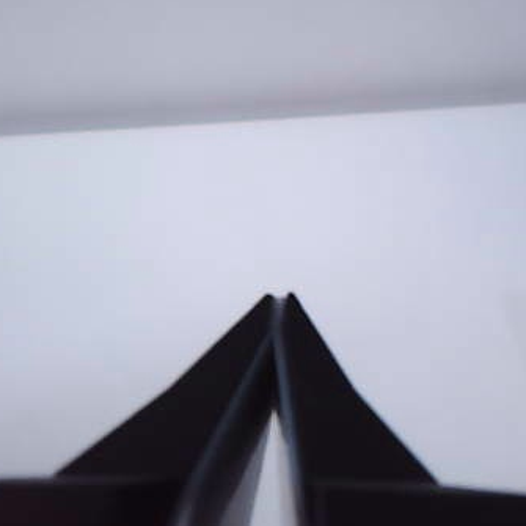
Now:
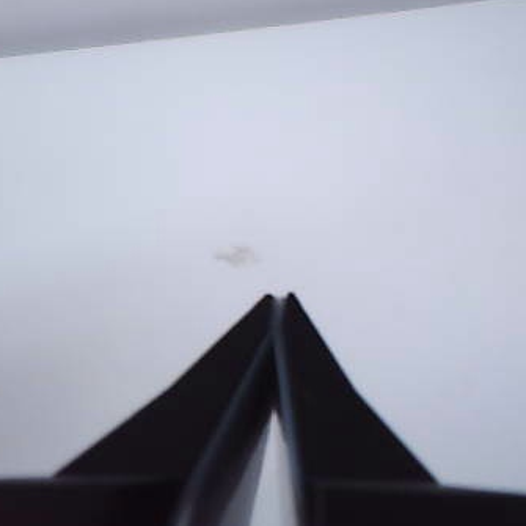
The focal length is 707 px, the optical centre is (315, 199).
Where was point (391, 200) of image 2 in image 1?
[363, 331]
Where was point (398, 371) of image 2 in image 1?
hidden
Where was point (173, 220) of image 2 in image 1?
[161, 343]
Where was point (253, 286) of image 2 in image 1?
hidden
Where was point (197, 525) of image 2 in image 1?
on the gripper
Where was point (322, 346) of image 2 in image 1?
on the gripper
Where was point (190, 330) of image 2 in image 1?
hidden
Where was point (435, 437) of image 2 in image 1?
out of view
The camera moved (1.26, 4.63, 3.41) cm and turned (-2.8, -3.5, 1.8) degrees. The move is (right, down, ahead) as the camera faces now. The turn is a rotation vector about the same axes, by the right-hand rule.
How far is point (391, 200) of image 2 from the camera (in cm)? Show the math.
Same point in image 1: (363, 331)
Lens distortion: small
With the camera's turn undone = (363, 331) rotated by (2.8, 3.5, -1.8) degrees = (410, 294)
Disparity in y = 294 - 200 = 94 px
Pixels from centre = 294 - 199 = 95 px
Depth = (focal length * move down - pixels from centre * move ahead) / disparity = (707 * 4.63 - 95 * 3.41) / 94 = (3273.41 - 323.95) / 94 = 2949.46 / 94 = 31.4 cm
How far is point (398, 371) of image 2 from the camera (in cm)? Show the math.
Same point in image 1: hidden, so can't triangulate
Estimated depth ~ 23.9 cm
